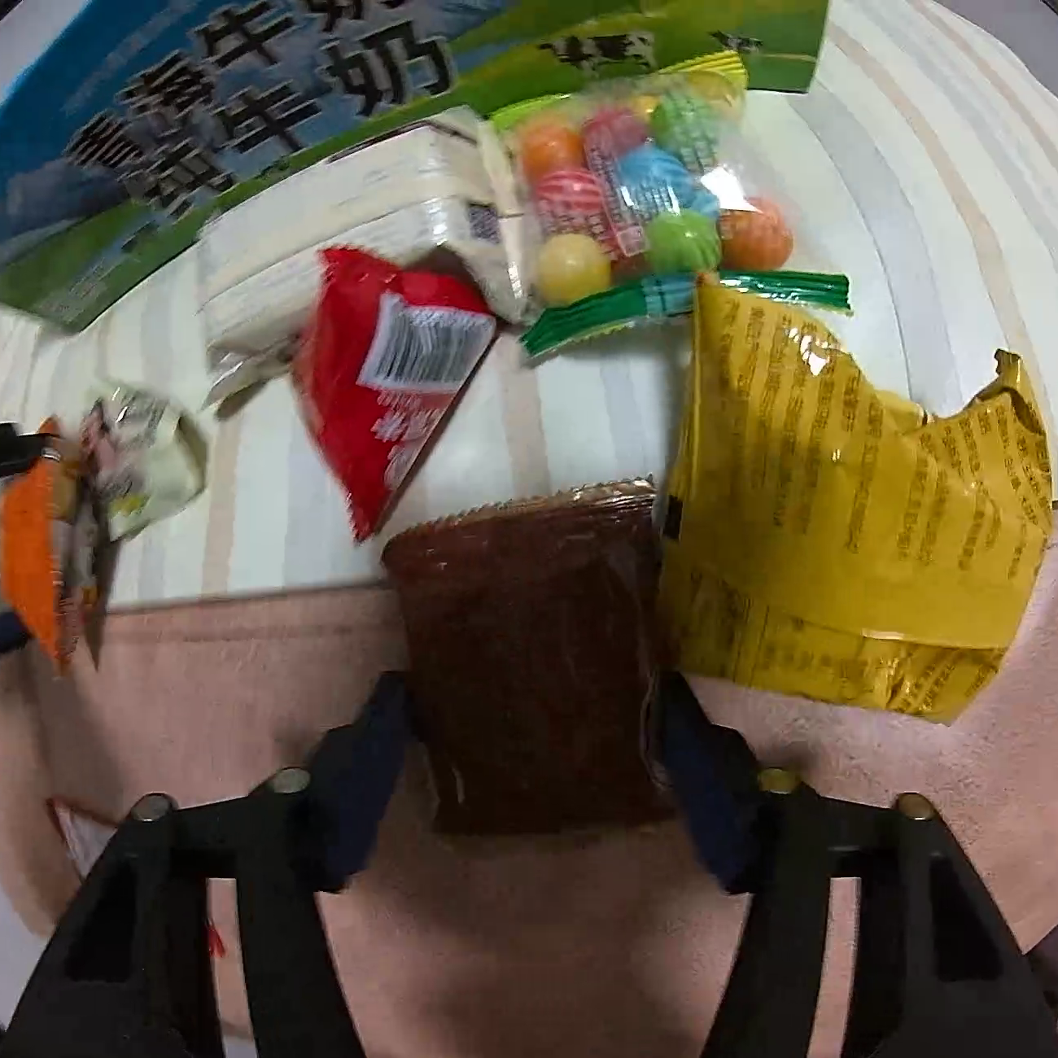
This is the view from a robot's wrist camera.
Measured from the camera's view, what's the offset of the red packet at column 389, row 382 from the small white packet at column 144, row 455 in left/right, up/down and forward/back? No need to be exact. 10cm to the right; 1cm up; 3cm back
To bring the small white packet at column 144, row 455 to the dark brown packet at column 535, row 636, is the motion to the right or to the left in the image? right
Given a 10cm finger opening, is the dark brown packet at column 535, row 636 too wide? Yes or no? no
